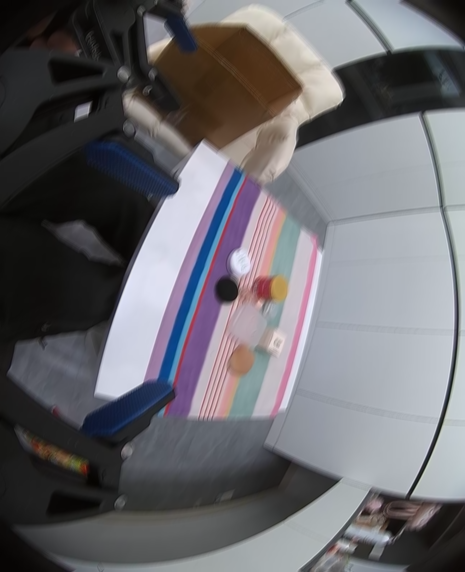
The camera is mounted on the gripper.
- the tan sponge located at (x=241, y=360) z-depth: 18.1in
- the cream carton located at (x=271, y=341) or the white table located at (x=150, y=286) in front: The white table
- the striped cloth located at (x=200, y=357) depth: 16.0in
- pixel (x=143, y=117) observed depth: 14.4in
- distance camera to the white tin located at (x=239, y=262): 17.9in
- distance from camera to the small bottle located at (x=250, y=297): 18.8in
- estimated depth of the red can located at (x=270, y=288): 18.0in
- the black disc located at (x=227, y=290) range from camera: 17.4in
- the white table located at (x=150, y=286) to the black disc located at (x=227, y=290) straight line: 6.2in
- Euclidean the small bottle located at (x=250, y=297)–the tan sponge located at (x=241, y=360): 5.5in
